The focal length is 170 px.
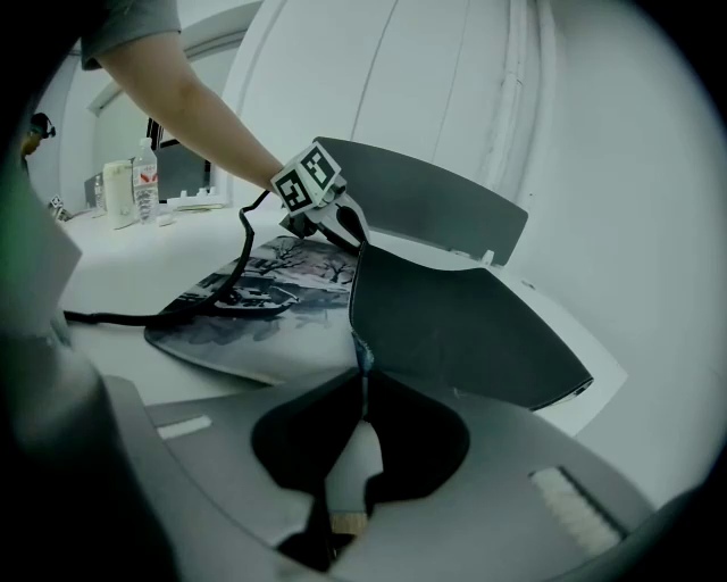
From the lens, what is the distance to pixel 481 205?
0.473m

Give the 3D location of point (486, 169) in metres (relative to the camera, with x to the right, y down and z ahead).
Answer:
(0.461, -0.452, 0.496)

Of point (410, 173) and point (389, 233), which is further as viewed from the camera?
point (389, 233)

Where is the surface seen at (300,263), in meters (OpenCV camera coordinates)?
(-0.096, -0.038, 0.244)

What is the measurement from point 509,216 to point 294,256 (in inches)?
26.99

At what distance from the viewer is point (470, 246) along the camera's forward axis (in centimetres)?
55.7

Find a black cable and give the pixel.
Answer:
(235,274)

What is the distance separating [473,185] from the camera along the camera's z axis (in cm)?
44.4

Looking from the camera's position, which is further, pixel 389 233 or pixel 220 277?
pixel 389 233

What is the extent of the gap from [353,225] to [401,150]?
1.479 ft

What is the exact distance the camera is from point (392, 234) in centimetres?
56.9

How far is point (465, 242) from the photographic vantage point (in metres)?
0.552

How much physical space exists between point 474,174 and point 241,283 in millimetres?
799

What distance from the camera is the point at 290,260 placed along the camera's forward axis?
24.4 centimetres

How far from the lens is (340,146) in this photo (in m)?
0.430

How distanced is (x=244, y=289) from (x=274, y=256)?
0.300 ft

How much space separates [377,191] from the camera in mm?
491

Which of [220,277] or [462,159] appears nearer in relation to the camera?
[220,277]
